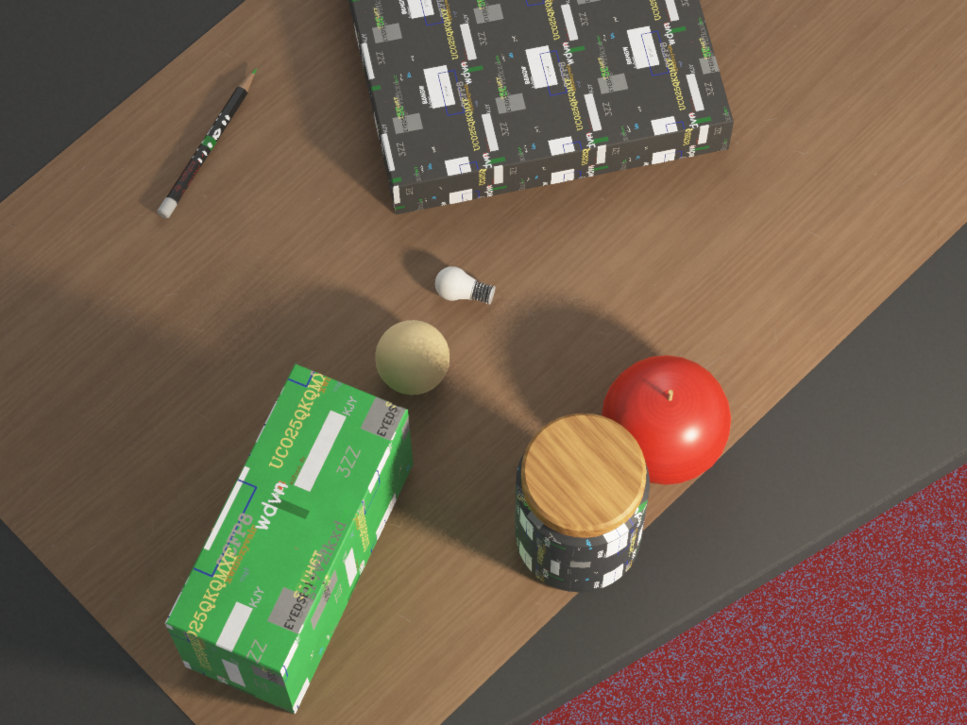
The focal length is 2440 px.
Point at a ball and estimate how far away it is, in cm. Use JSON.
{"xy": [412, 357], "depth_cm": 137.9}
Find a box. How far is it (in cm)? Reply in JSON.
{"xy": [293, 538], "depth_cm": 128.8}
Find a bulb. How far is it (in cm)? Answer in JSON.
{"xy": [462, 286], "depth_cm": 142.1}
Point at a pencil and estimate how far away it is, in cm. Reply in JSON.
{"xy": [205, 147], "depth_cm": 146.7}
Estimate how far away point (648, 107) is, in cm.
144.1
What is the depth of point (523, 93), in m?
1.45
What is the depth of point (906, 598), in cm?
229.7
